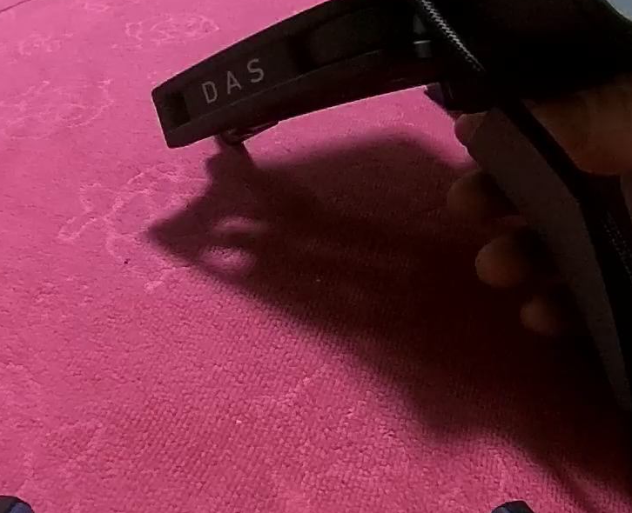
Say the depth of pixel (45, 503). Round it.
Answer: 10 cm
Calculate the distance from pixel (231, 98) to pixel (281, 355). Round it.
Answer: 7 cm
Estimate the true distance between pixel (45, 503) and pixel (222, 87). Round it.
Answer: 11 cm
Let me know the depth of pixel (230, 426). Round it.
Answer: 12 cm
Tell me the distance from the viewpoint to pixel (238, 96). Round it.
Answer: 13 cm
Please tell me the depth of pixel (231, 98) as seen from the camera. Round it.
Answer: 13 cm
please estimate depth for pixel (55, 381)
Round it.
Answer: 13 cm
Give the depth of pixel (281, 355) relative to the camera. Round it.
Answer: 14 cm
